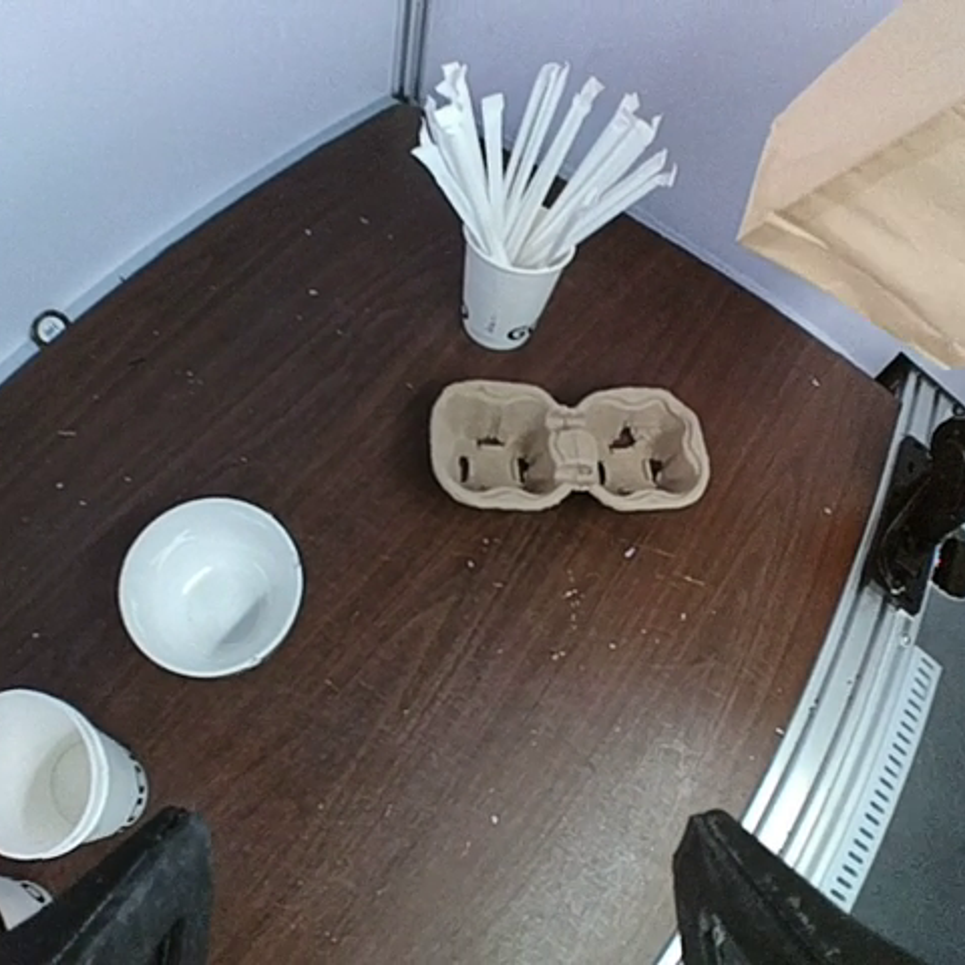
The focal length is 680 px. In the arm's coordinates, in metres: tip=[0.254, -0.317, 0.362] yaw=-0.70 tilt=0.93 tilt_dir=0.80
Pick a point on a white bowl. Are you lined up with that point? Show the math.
White bowl: pixel (212, 573)
Going straight down, the gripper lands at: (396, 847)
Offset right in the image ≈ -0.131 m
Offset up in the image ≈ 0.174 m
Image right, in the arm's axes = (cos(yaw), sin(yaw)) = (cos(-0.70), sin(-0.70)) = (0.765, -0.644)
Image up, in the arm's axes = (-sin(yaw), cos(yaw)) = (0.644, 0.765)
Move = offset right × image right + offset up × image up = -0.131 × (0.765, -0.644) + 0.174 × (0.644, 0.765) = (0.012, 0.217) m
New position = tip + move = (0.254, -0.317) + (0.012, 0.217) = (0.266, -0.100) m
Length of the move = √(0.012² + 0.217²) = 0.217 m
Lined up (within 0.02 m)? 0.217 ≥ 0.02, so no
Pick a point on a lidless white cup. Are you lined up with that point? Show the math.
Lidless white cup: pixel (43, 783)
Going straight down, the gripper lands at: (396, 847)
Offset right in the image ≈ -0.211 m
Offset up in the image ≈ 0.016 m
Image right, in the arm's axes = (cos(yaw), sin(yaw)) = (cos(-0.70), sin(-0.70)) = (0.765, -0.644)
Image up, in the arm's axes = (-sin(yaw), cos(yaw)) = (0.644, 0.765)
Move = offset right × image right + offset up × image up = -0.211 × (0.765, -0.644) + 0.016 × (0.644, 0.765) = (-0.151, 0.148) m
New position = tip + move = (0.254, -0.317) + (-0.151, 0.148) = (0.103, -0.169) m
Length of the move = √((-0.151)² + 0.148²) = 0.211 m
Lined up (within 0.02 m)? 0.211 ≥ 0.02, so no
